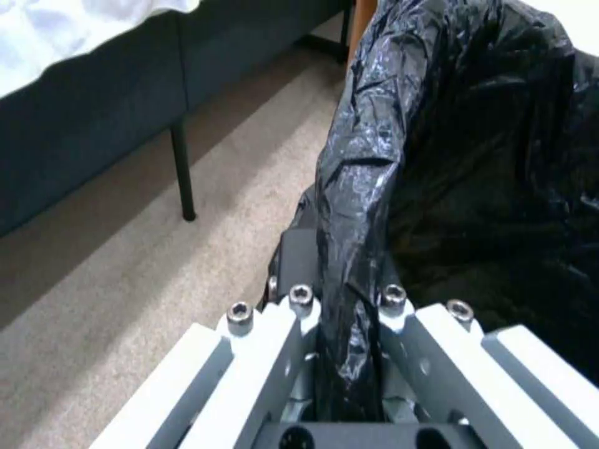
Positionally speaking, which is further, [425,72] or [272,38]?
[272,38]

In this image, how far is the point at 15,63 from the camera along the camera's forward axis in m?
0.241

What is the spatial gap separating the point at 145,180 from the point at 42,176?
388mm

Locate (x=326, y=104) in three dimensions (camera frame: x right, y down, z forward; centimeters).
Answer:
(8.6, -31.5, 105.0)

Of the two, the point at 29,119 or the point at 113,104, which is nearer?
the point at 29,119

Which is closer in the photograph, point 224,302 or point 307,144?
point 224,302

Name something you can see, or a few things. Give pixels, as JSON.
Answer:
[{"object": "black bag", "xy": [374, 188]}]

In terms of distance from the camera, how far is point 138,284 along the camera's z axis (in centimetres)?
54.8

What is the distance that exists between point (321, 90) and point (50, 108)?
915 mm

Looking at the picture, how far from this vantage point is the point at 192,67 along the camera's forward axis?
0.494m

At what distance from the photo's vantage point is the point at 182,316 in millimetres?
518

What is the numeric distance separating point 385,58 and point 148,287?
0.536m

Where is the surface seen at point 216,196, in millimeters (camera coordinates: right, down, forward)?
(-195, -52, 705)

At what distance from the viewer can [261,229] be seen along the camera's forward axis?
65.6cm

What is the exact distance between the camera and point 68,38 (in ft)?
0.898

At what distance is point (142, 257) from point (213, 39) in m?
0.329

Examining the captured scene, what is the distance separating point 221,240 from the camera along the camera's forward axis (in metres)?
0.627

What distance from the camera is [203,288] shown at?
55.6 centimetres
